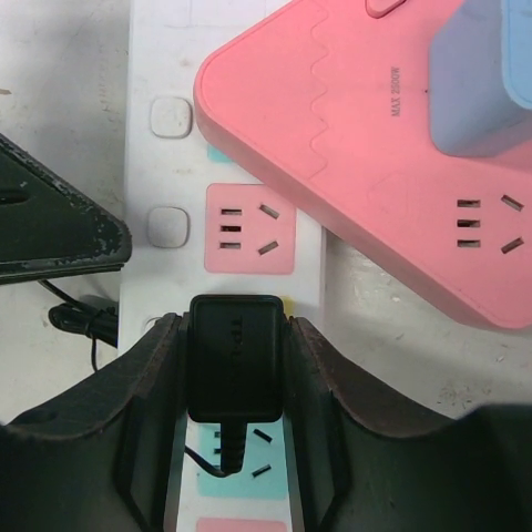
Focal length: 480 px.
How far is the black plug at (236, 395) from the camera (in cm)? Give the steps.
Physical size ≈ 5.4 cm
Endpoints: (236, 295), (236, 472)
Apparent size = 472 − 295 = 177 px
Depth = focal length × physical size ÷ apparent size = 480 × 5.4 ÷ 177 = 14.6 cm
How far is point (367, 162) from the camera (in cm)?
15.3
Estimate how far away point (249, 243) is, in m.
0.18
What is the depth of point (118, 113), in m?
0.25
